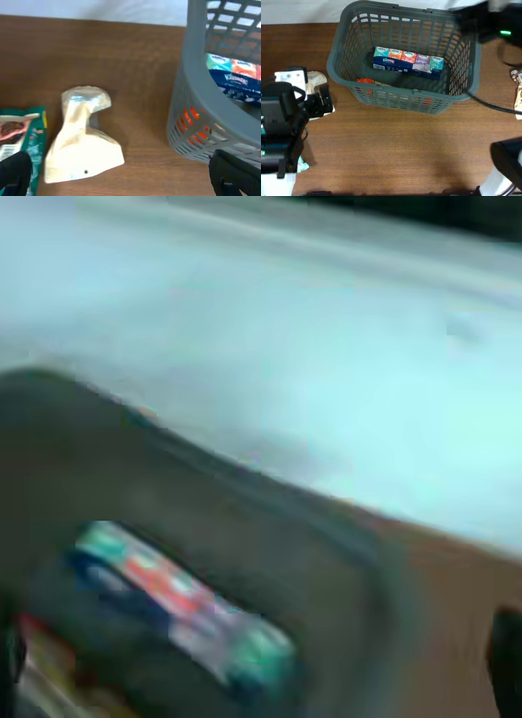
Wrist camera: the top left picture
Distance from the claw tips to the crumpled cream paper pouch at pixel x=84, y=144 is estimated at 9.9 inches.
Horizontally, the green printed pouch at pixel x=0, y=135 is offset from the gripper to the left.
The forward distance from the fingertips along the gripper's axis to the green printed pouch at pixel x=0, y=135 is 7.2 inches.
